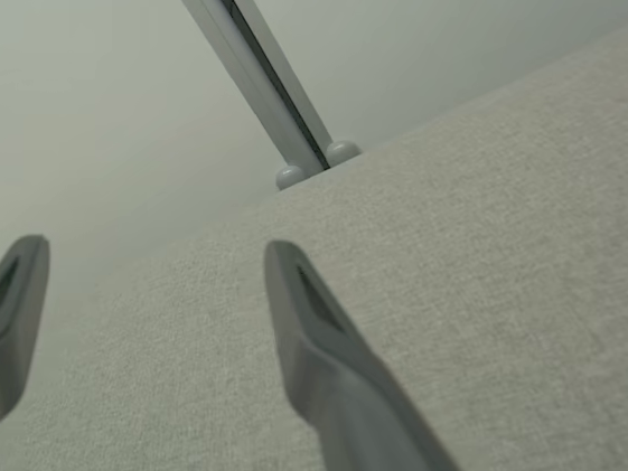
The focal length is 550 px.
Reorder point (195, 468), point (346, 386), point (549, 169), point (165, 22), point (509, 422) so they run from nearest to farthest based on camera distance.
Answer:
point (346, 386), point (509, 422), point (195, 468), point (549, 169), point (165, 22)

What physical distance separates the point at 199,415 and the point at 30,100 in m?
0.54

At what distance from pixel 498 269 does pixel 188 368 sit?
160 mm

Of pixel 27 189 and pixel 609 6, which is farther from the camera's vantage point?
pixel 27 189

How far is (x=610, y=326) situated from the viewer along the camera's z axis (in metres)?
0.22

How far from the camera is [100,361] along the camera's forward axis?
1.129ft

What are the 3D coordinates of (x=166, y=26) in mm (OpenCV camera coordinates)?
(-166, -241, 604)

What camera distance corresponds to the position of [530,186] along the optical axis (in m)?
0.30

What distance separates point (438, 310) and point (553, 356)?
0.05m

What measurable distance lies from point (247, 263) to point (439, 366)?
0.16 m

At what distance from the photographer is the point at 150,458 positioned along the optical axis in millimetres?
258

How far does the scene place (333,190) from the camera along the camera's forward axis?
39.7cm

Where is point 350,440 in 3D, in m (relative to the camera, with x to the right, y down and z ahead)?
(0.004, 0.026, 0.073)

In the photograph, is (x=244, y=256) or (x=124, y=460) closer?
(x=124, y=460)

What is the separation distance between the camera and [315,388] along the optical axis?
0.274 feet

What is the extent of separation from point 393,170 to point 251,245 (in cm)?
10.4

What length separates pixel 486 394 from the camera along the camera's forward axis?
0.22 m

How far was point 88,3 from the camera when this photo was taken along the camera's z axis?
22.81 inches

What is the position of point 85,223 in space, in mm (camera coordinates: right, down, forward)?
(-326, -18, 746)

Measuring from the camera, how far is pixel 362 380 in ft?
0.26

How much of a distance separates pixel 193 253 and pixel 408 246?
0.18 metres

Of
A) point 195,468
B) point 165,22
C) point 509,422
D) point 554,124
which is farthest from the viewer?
point 165,22

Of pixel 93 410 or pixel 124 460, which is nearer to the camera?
pixel 124 460
